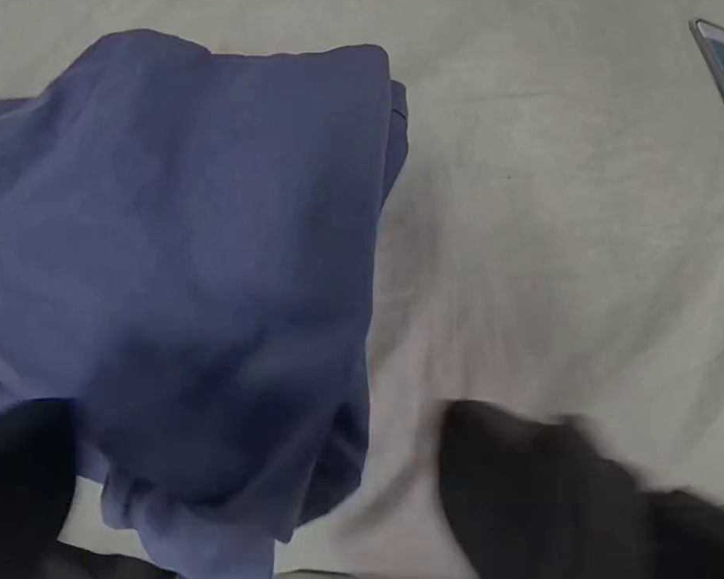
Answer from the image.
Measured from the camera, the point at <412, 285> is 17.1 centimeters away.
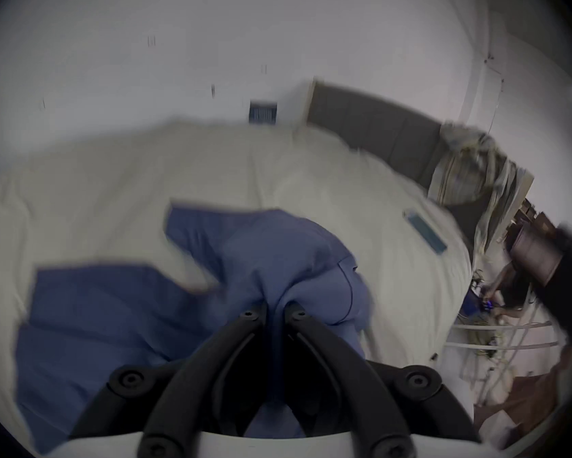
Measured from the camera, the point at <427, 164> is 55.2 centimeters away.
